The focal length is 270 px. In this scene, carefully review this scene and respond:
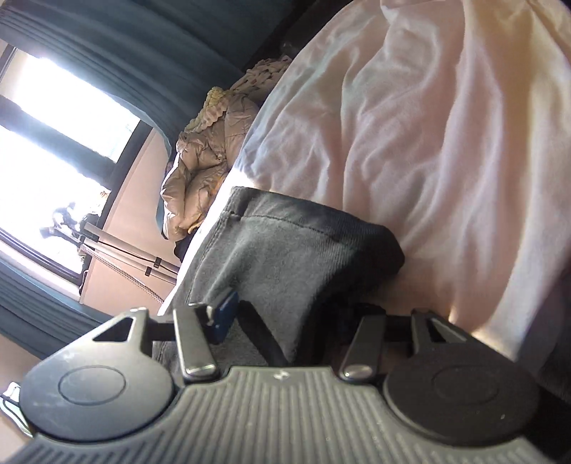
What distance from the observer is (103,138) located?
1288mm

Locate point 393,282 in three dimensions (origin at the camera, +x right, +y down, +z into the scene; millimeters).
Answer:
(56, 26, 121)

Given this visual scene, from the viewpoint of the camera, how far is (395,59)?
19.5 cm

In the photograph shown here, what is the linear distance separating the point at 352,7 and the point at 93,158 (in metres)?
1.588

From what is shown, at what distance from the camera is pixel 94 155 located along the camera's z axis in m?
1.284

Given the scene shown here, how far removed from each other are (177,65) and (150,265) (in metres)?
1.062

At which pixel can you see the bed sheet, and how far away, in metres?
[428, 125], 0.154 metres

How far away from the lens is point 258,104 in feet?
2.915

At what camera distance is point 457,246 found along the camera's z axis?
102 millimetres

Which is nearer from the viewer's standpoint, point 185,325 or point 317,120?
point 185,325

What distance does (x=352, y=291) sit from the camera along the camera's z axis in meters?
0.114

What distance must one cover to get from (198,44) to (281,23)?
0.502 m

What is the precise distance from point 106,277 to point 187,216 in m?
0.927

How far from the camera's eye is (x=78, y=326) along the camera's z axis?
52.10 inches

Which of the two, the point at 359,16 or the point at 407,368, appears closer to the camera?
the point at 407,368

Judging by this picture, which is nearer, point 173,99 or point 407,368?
point 407,368

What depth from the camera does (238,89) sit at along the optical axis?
100.4cm

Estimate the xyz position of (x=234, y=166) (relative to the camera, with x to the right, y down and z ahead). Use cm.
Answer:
(-6.2, -8.7, 35.8)
